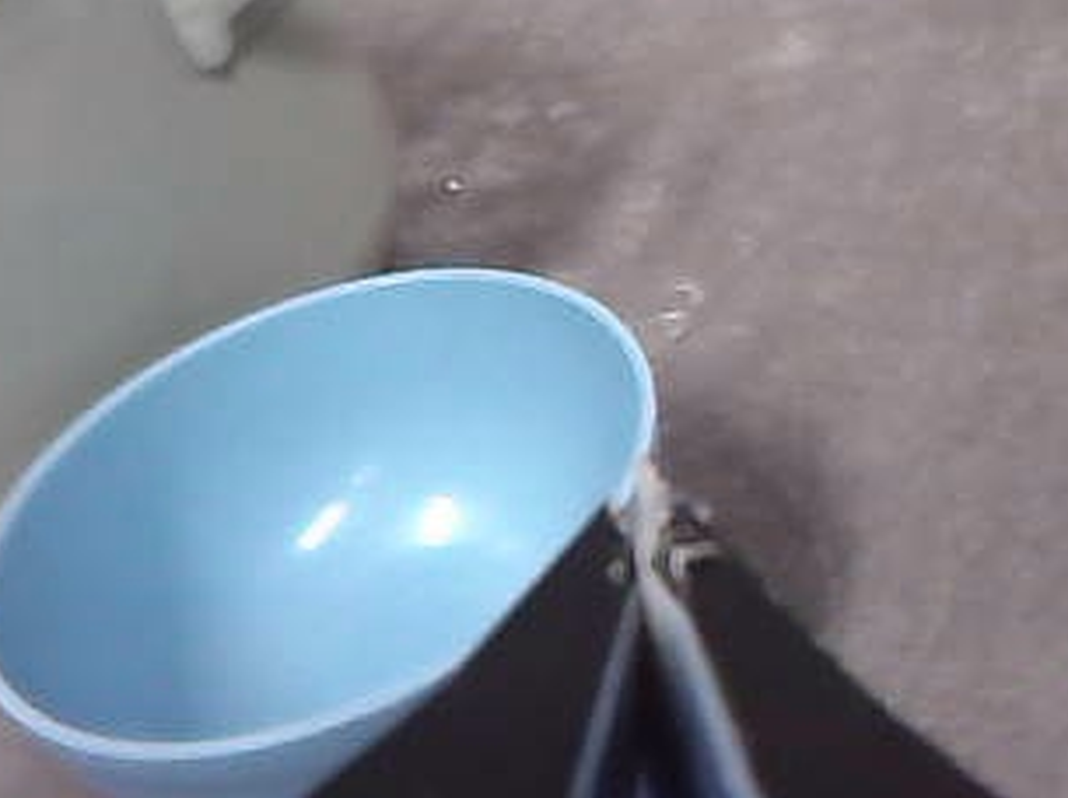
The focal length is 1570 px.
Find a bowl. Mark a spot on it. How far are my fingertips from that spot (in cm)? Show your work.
Where the fingertips would meet: at (646, 540), depth ≈ 13.4 cm
Bowl: at (295, 519), depth ≈ 32.0 cm
Forward = object depth − fingertip depth = 32.0 − 13.4 = 18.6 cm
Right of the fingertips ≈ -7.1 cm
Down from the fingertips ≈ 3.2 cm
Total distance = √(forward² + right² + down²) = √(18.6² + (-7.1)² + 3.2²) = 20.2 cm
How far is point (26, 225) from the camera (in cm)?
30.2
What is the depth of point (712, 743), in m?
0.092
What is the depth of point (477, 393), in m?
0.318
